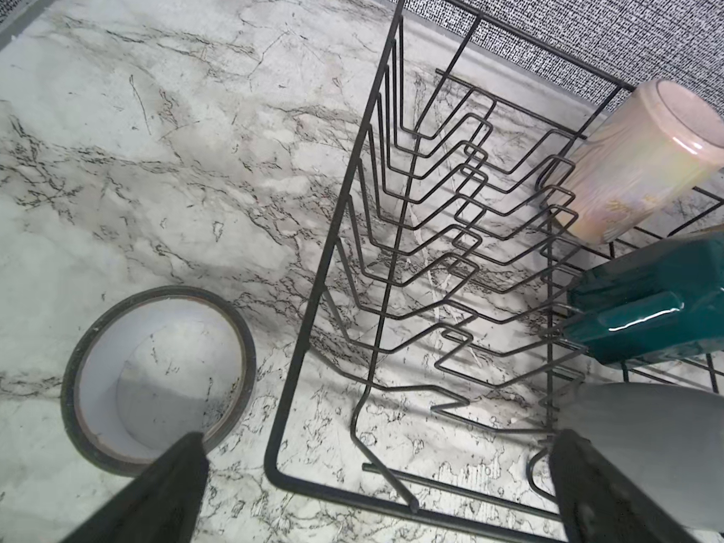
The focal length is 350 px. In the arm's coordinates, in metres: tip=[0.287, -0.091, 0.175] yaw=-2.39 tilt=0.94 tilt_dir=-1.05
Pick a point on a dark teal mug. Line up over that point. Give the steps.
Dark teal mug: at (672, 302)
Going straight down, the gripper lands at: (297, 433)
Offset right in the picture ~ 0.221 m
Offset up in the picture ~ 0.073 m
Picture right, in the arm's axes = (cos(yaw), sin(yaw)) = (cos(-2.39), sin(-2.39)) = (-0.731, -0.683)
Picture up, in the arm's axes = (-sin(yaw), cos(yaw)) = (0.683, -0.731)
Move = offset right * picture right + offset up * picture up = 0.221 * (-0.731, -0.683) + 0.073 * (0.683, -0.731) = (-0.112, -0.204) m
Goal = tip + move = (0.287, -0.091) + (-0.112, -0.204) = (0.175, -0.295) m
Length of the move = sqrt((-0.112)**2 + (-0.204)**2) = 0.233 m
Already lined up (within 0.02 m)? 0.233 >= 0.02, so no
